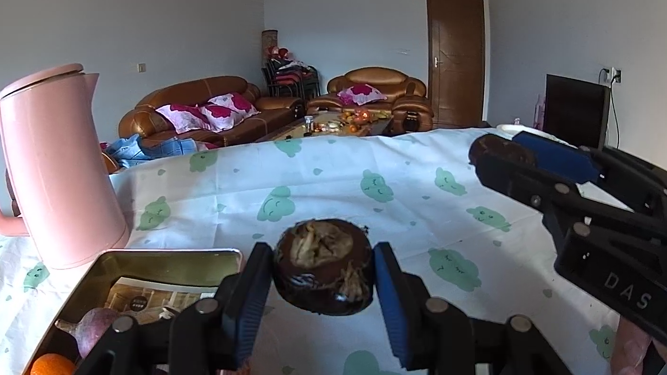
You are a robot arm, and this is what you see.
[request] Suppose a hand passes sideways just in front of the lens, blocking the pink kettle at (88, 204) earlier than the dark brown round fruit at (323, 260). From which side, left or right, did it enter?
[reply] Left
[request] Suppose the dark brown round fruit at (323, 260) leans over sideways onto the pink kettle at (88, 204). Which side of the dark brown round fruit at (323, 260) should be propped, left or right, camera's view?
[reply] Left
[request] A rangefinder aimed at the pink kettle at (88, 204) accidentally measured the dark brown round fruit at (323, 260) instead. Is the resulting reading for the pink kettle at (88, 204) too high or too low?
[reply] Too low
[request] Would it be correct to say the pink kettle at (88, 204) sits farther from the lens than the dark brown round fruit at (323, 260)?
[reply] Yes
